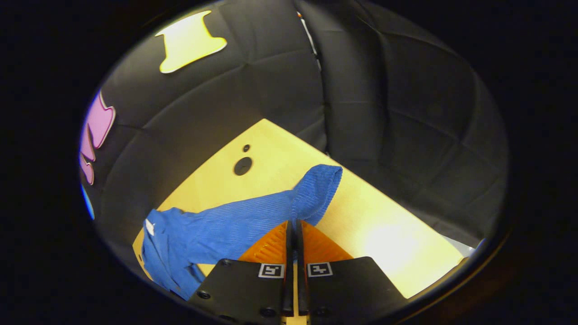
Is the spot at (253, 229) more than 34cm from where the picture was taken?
No

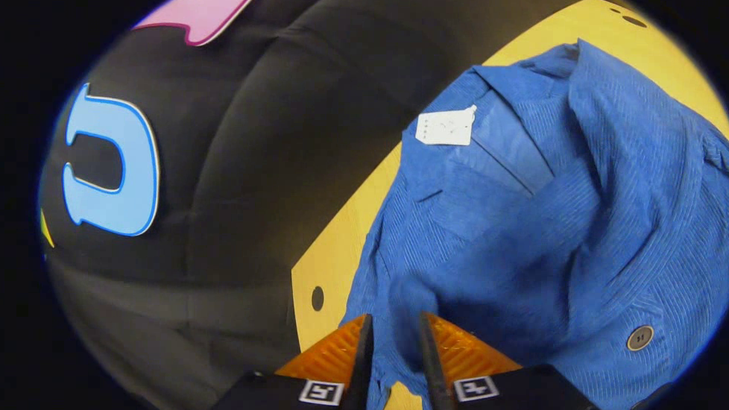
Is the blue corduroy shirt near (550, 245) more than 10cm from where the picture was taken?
Yes

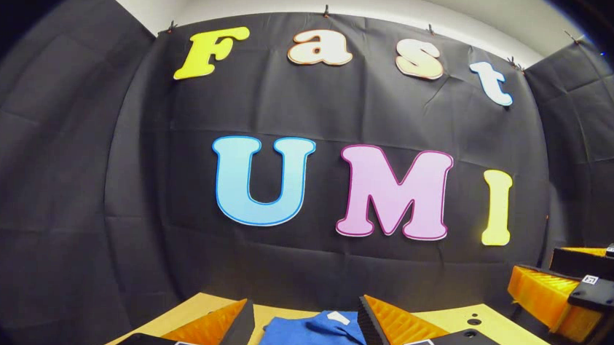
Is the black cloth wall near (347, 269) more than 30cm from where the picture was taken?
Yes

